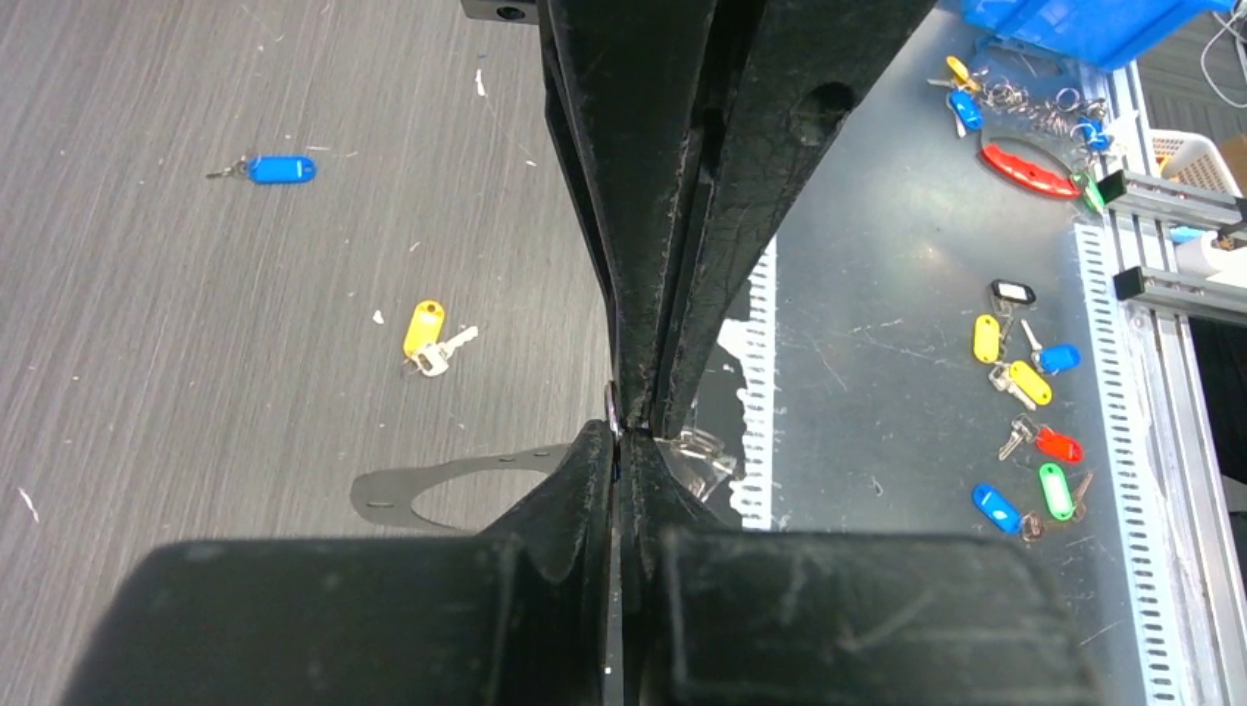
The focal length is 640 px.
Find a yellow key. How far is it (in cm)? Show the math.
Pixel: (1033, 383)
Opposite edges: (1012, 364), (1049, 401)
Span in the image = sqrt((1049 - 1012)**2 + (401 - 364)**2) = 52 px
Actual span ~ 4.9 cm
Distance = focal length * actual span / span in the image = 640 * 4.9 / 52 = 60.3 cm
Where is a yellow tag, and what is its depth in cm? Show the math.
Pixel: (430, 315)
Opposite edges: (418, 349), (434, 301)
Span in the image = sqrt((434 - 418)**2 + (349 - 301)**2) = 51 px
Actual span ~ 3.9 cm
Distance = focal length * actual span / span in the image = 640 * 3.9 / 51 = 48.9 cm
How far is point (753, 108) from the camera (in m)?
0.09
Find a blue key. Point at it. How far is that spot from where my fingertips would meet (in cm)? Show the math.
Where the fingertips would meet: pixel (612, 433), depth ~ 14.9 cm
Blue key: pixel (271, 169), depth ~ 49.4 cm
Forward = object depth - fingertip depth = 49.4 - 14.9 = 34.5 cm
Right of the fingertips ~ -27.3 cm
Down from the fingertips ~ -16.5 cm
Straight-line distance = sqrt(forward**2 + right**2 + down**2) = sqrt(34.5**2 + (-27.3)**2 + (-16.5)**2) = 47.0 cm
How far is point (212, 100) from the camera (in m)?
0.50
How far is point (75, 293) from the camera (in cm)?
44.2
